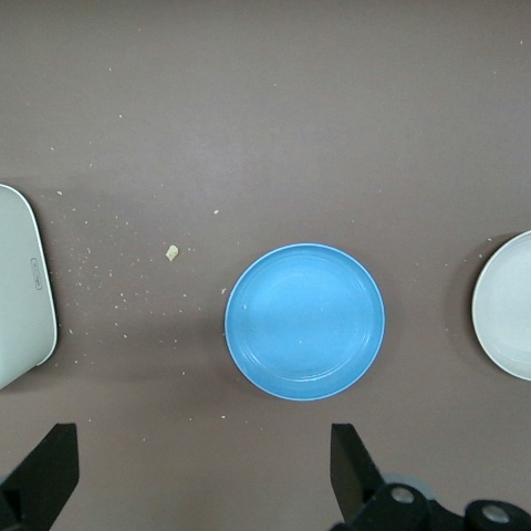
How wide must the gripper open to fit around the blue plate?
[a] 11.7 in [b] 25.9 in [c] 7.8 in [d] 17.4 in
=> [c] 7.8 in
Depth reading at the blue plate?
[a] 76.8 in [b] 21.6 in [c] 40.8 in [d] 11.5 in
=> [b] 21.6 in
